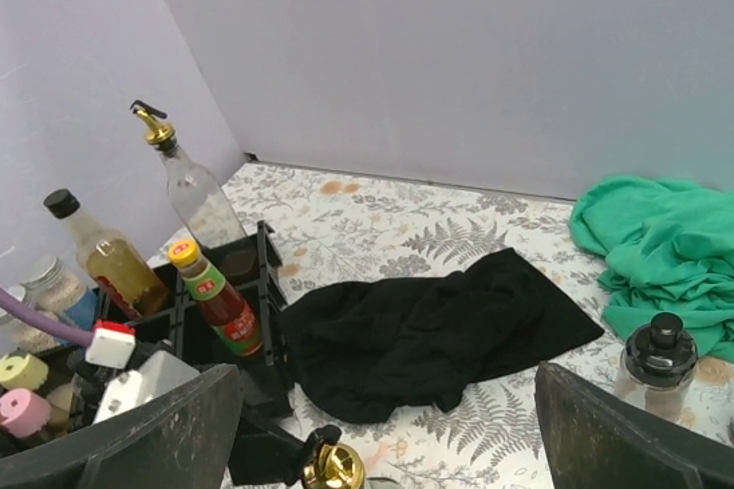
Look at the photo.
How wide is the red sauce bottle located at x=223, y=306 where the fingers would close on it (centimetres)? roughly 4.9 centimetres
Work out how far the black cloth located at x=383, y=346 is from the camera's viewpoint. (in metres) About 0.598 metres.
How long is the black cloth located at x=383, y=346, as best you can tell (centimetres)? Around 36.0 centimetres long.
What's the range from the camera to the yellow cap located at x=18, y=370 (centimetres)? About 62.2 centimetres from the camera.
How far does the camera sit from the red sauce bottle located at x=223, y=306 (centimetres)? About 61.9 centimetres from the camera.
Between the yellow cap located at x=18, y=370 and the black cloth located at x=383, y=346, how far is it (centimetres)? It's about 43.9 centimetres.
